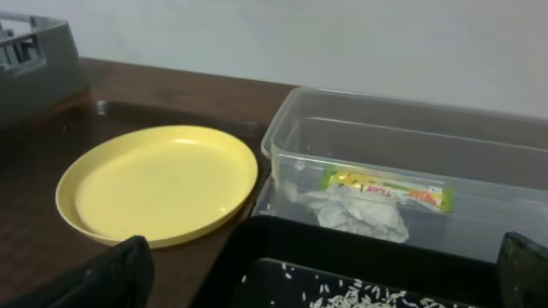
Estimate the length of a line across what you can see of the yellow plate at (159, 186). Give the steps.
Physical size ≈ 17.8 cm
Edge pixels: (57, 186), (252, 186)
Size in pixels = 252 - 57 = 195 px
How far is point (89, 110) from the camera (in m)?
0.48
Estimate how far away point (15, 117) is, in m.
0.45
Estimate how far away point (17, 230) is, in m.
0.30
